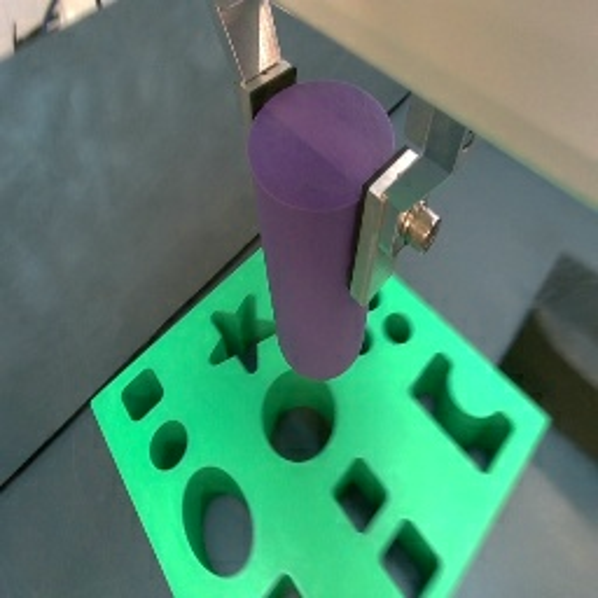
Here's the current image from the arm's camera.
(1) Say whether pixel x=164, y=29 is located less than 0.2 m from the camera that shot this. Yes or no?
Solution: No.
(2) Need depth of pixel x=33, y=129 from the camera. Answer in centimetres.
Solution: 28.4
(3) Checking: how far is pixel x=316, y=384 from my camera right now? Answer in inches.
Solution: 10.6
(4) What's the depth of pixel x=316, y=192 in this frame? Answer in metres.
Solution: 0.110
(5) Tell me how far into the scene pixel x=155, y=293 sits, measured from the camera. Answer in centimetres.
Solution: 34.0
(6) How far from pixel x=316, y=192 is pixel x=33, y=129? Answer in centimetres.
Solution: 28.3
